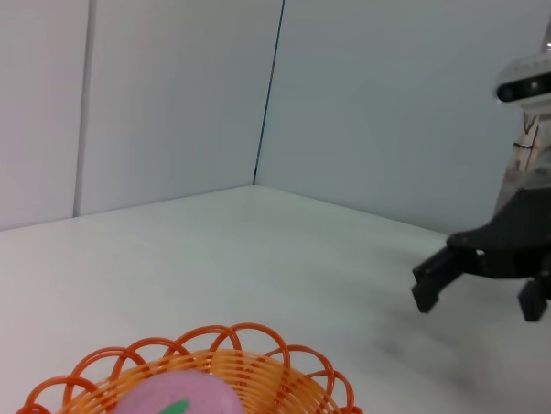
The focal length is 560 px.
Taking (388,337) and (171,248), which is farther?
(171,248)

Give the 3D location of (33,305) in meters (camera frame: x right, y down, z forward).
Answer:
(-0.165, 0.067, 0.384)

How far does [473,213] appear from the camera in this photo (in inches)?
29.97

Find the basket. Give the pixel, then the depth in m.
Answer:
(290, 379), 0.291 m

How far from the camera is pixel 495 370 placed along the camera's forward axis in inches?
15.78

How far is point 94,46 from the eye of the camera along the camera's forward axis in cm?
54.2

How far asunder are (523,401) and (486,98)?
0.468 meters

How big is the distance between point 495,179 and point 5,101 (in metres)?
0.587

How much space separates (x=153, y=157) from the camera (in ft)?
2.151

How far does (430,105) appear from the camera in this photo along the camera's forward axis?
758 mm

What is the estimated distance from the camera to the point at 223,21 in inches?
27.63

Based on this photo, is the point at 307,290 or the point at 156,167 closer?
the point at 307,290

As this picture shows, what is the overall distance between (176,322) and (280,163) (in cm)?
49.5

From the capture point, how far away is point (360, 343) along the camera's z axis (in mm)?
407

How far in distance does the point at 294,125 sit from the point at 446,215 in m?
0.256

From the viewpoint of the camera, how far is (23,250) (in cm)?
47.4

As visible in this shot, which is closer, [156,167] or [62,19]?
[62,19]

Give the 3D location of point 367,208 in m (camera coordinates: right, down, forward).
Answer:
(0.135, 0.002, 0.819)
